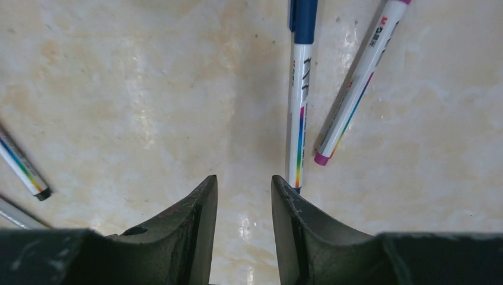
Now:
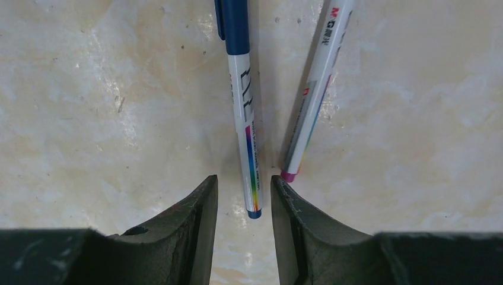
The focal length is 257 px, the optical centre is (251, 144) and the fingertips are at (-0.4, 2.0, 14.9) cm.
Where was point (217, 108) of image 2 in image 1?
[276, 90]
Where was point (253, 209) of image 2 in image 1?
[295, 185]
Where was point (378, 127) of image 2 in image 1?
[414, 121]
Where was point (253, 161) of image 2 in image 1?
[302, 139]
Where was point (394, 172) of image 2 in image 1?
[424, 166]
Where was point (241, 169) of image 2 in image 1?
[290, 147]
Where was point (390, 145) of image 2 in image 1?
[423, 139]
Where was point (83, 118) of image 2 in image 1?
[161, 89]
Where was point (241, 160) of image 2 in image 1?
[291, 138]
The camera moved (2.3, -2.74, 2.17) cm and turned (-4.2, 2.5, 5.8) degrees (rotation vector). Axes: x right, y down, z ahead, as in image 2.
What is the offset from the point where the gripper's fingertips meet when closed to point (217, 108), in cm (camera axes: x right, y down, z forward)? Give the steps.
Match in image 1: (276, 90)
Lens distortion: small
Without the rotation = (276, 90) rotated by (4.2, -2.5, -5.8) degrees = (258, 68)
Disparity in x = 258 - 217 = 41 px
Pixels from centre = 258 - 251 = 7 px
Depth = (focal length * move right - pixels from centre * move ahead) / disparity = (257 * 2.3 - 7 * 2.17) / 41 = (591.1 - 15.19) / 41 = 575.91 / 41 = 14.0 cm
Right of the camera = (x - centre x) * depth / focal length = (217 - 251) * 14.0 / 257 = -1.9 cm
Down from the camera = (y - centre y) * depth / focal length = (108 - 144) * 14.0 / 257 = -2.0 cm
Offset = (right, down, depth) - fingertips = (-1.9, -2.0, 14.0) - (-0.4, 2.0, 14.9) = (-1.5, -4.0, -0.9) cm
Between the fingers? no
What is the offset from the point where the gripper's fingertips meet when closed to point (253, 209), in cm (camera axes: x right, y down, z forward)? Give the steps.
Match in image 1: (295, 185)
Lens distortion: small
Without the rotation = (295, 185) rotated by (4.2, -2.5, -5.8) degrees = (286, 162)
Disparity in y = 162 - 209 = -47 px
Pixels from centre = 162 - 144 = 18 px
Depth = (focal length * move down - pixels from centre * move ahead) / disparity = (257 * (-2.74) - 18 * 2.17) / (-47) = (-704.18 - 39.06) / (-47) = -743.24 / (-47) = 15.8 cm
Right of the camera = (x - centre x) * depth / focal length = (253 - 251) * 15.8 / 257 = 0.1 cm
Down from the camera = (y - centre y) * depth / focal length = (209 - 144) * 15.8 / 257 = 4.0 cm
Offset = (right, down, depth) - fingertips = (0.1, 4.0, 15.8) - (-0.4, 2.0, 14.9) = (0.5, 2.0, 0.9) cm
Between the fingers? no
